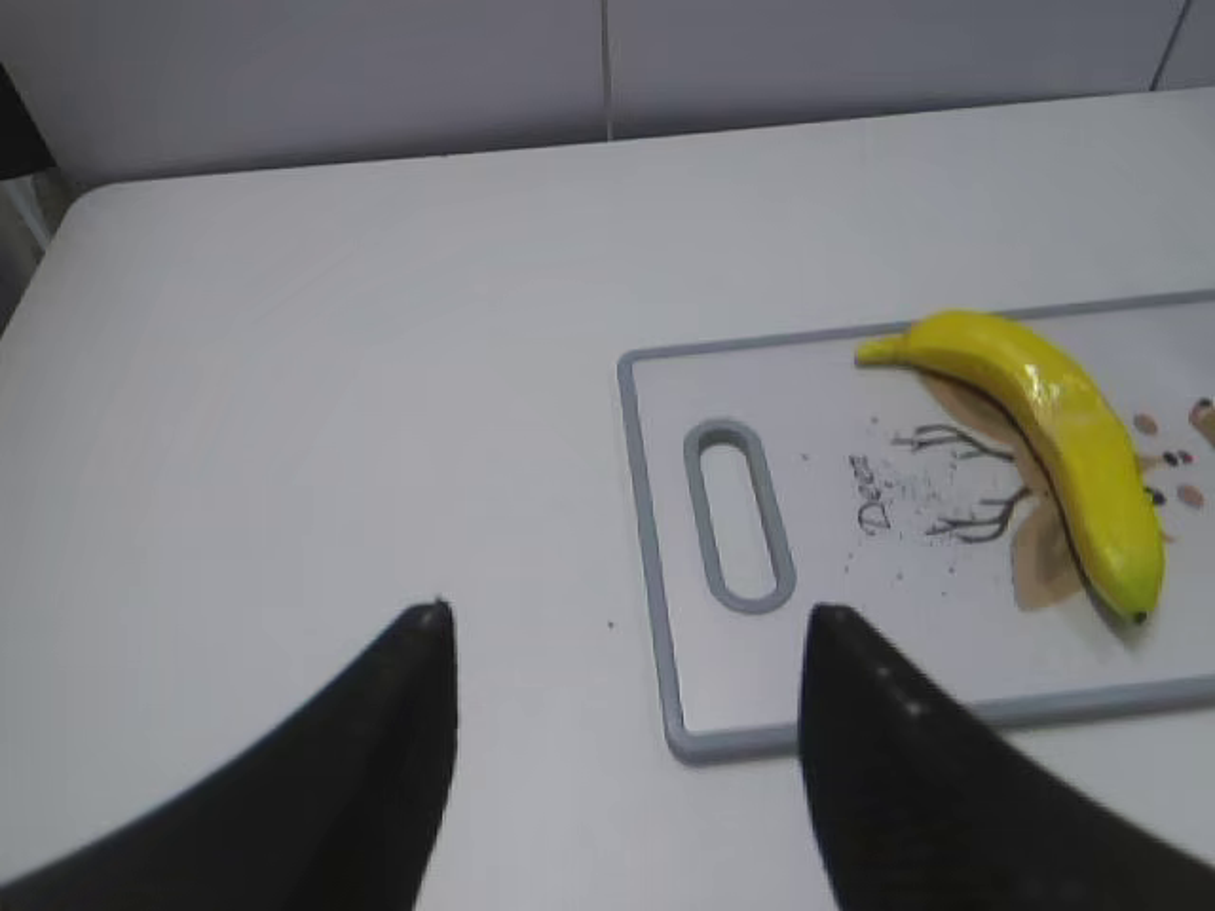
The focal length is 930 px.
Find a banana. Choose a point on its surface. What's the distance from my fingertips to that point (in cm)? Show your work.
Where the fingertips would meet: at (630, 679), depth ≈ 12.0 cm
Banana: at (1077, 437), depth ≈ 43.7 cm
Forward = object depth - fingertip depth = 43.7 - 12.0 = 31.7 cm
Right of the fingertips ≈ 21.4 cm
Down from the fingertips ≈ -2.8 cm
Total distance = √(forward² + right² + down²) = √(31.7² + 21.4² + (-2.8)²) = 38.3 cm
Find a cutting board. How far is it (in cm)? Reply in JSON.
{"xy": [803, 479], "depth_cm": 46.5}
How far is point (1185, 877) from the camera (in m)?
0.064
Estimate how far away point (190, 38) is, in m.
0.616
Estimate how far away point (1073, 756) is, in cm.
37.6
